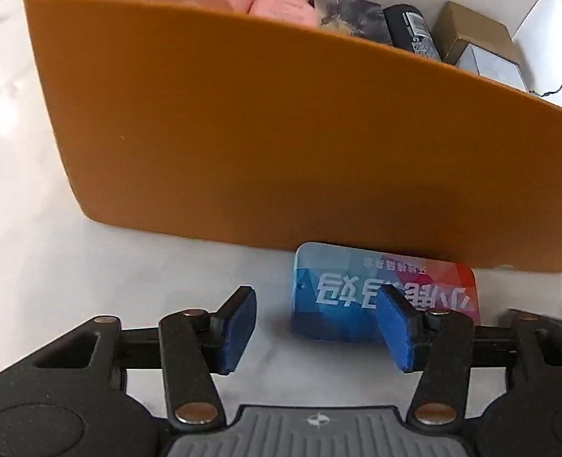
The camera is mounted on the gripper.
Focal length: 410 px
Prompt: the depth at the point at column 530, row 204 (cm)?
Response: Depth: 15.3 cm.

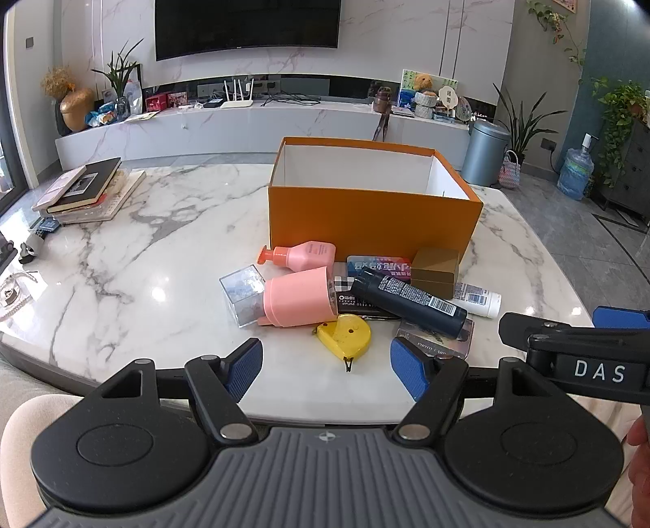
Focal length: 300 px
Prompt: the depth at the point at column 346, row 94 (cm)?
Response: Depth: 178.5 cm.

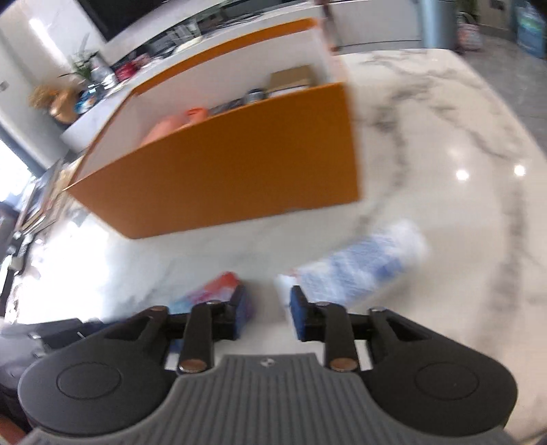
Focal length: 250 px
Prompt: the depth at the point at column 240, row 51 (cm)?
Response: Depth: 27.8 cm.

